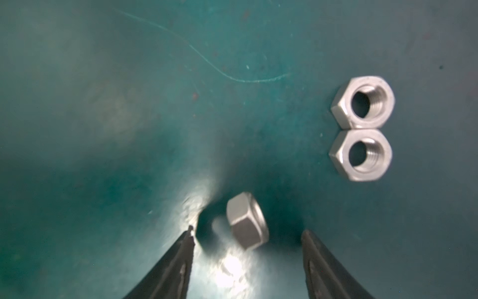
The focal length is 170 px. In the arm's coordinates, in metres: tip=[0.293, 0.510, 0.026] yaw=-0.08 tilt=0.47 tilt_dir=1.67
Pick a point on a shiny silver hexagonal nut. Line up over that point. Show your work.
Shiny silver hexagonal nut: at (246, 219)
Going straight down, the gripper lands at: (243, 233)
Error right in the image ≈ 0.004 m
Error up in the image ≈ 0.018 m
Image right, in the arm's axes = (cos(yaw), sin(yaw)) = (cos(-0.08), sin(-0.08)) = (0.997, -0.080)
Image up, in the arm's axes = (-sin(yaw), cos(yaw)) = (0.080, 0.997)
Move = error right × image right + error up × image up = 0.004 × (0.997, -0.080) + 0.018 × (0.080, 0.997) = (0.005, 0.018) m
Target = tip + move = (0.293, 0.510) + (0.005, 0.018) = (0.298, 0.528) m
Distance to move = √(0.005² + 0.018²) = 0.019 m
Lined up before moving (within 0.02 m)? 0.019 < 0.02, so yes
